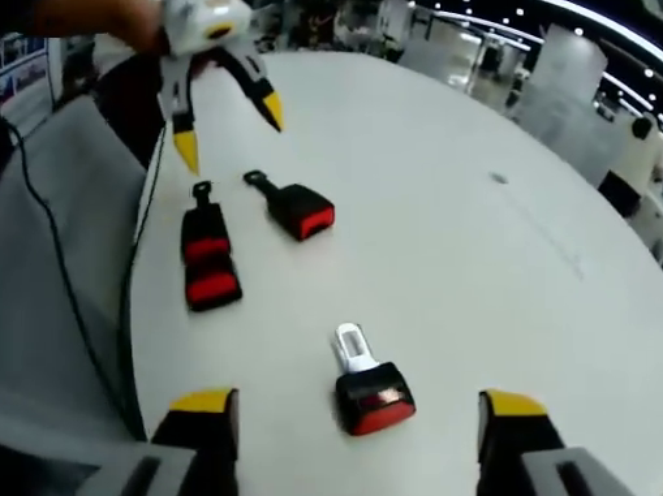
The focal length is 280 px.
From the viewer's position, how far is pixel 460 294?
0.262 m

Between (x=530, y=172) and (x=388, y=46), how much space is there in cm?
422.1

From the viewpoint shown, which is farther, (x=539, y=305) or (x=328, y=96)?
(x=328, y=96)

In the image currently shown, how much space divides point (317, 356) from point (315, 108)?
0.568m

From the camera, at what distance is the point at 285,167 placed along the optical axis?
0.399 meters

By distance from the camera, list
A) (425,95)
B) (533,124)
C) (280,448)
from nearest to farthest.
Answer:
1. (280,448)
2. (425,95)
3. (533,124)

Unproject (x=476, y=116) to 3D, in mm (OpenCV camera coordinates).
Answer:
(477, -458, 764)

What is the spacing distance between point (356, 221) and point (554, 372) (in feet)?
0.951

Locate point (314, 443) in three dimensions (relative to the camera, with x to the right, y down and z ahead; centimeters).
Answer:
(-1.4, 14.0, 16.2)

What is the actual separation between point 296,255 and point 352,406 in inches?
6.38

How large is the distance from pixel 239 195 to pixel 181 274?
0.135 meters

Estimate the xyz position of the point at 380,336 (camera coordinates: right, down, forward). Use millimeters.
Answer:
(43, 76, 227)

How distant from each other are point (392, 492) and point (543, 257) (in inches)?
14.42

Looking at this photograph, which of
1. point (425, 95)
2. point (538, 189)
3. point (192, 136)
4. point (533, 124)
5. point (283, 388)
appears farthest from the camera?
point (533, 124)

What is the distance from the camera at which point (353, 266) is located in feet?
0.912

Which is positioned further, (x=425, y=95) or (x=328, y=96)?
(x=425, y=95)

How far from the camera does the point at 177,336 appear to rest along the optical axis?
0.687ft

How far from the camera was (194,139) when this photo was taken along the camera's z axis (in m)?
0.241

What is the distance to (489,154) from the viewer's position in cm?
53.9

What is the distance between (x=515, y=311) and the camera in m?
0.251

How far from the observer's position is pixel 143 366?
7.26 inches

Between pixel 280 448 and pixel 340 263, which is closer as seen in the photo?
pixel 280 448

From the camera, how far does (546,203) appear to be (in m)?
0.430
